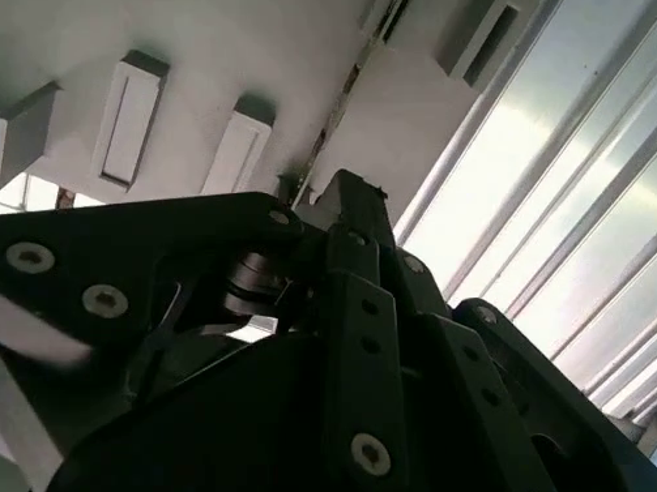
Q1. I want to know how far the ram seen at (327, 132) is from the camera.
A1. 22.1 cm

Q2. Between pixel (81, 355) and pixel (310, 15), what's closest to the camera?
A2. pixel (81, 355)

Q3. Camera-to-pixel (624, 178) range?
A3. 24.3 cm

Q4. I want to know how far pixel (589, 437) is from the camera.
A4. 9.6 cm

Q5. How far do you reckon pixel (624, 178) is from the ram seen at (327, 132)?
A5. 14.3 cm

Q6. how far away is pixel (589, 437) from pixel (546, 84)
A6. 16.8 cm

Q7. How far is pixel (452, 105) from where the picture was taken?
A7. 21.7 cm

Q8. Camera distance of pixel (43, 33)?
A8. 20.0 cm

